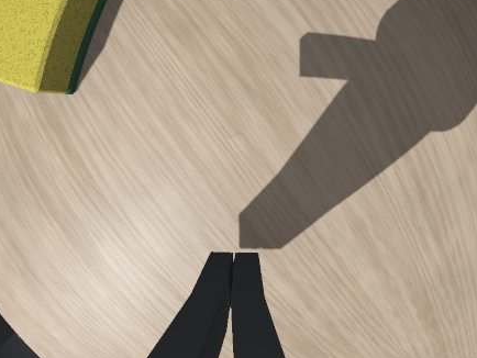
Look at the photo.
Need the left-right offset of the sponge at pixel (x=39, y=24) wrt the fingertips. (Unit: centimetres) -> 8.8 centimetres to the left
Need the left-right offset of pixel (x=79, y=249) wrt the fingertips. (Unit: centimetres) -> 10.0 centimetres to the left
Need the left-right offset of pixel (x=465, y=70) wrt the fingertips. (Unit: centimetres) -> 12.6 centimetres to the right
